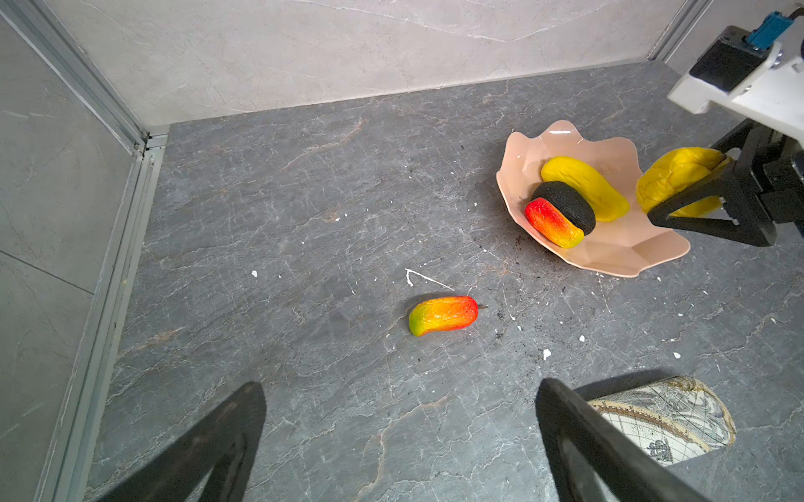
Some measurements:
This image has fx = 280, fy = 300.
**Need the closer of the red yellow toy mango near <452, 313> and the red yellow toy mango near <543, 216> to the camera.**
The red yellow toy mango near <452, 313>

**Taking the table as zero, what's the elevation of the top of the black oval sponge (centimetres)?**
Approx. 5.3 centimetres

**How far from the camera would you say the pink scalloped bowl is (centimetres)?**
Approx. 40.1 centimetres

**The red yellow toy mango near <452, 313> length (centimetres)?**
Approx. 8.3 centimetres

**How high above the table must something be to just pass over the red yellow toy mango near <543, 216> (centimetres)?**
Approx. 5.1 centimetres

